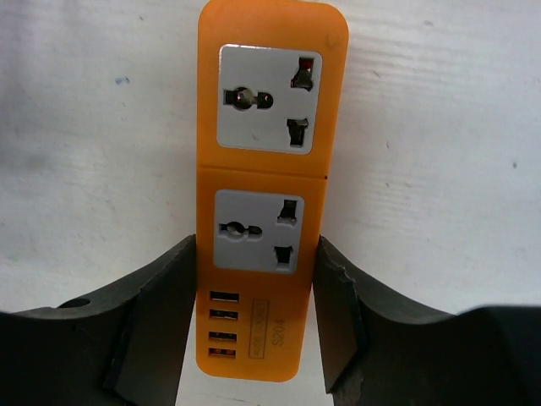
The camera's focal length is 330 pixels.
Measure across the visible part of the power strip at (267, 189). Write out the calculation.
True size ≈ 4.8 cm
Edges: (197, 186), (323, 192)
Size in pixels = sqrt((323 - 197)^2 + (192 - 186)^2) = 126 px
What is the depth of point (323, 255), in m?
0.12
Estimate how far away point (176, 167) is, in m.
0.16
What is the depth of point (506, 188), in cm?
14.4
